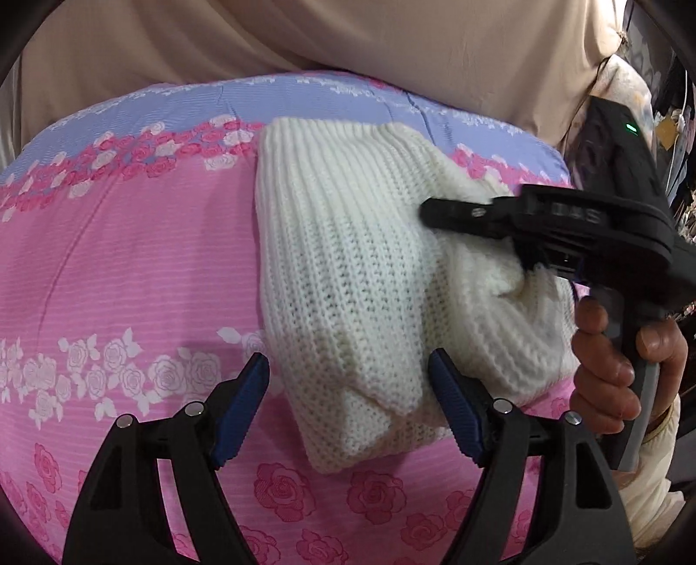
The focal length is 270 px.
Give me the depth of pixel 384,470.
The z-distance from the camera to pixel 384,470 is 0.134m.

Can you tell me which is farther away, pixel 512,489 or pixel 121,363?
Looking at pixel 512,489 and pixel 121,363, the one further back is pixel 121,363.

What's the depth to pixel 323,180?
The distance from the camera to pixel 323,180 comes out to 0.155m.

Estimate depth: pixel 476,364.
The distance between the lens and pixel 476,364 is 0.108m.

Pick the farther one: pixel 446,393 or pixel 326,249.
Given pixel 446,393 and pixel 326,249, the farther one from the lens is pixel 326,249.

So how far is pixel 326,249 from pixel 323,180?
From pixel 326,249 to pixel 323,180 it is 0.054m.

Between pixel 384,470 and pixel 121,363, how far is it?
The segment joining pixel 121,363 and pixel 384,470 has a length of 0.180m.

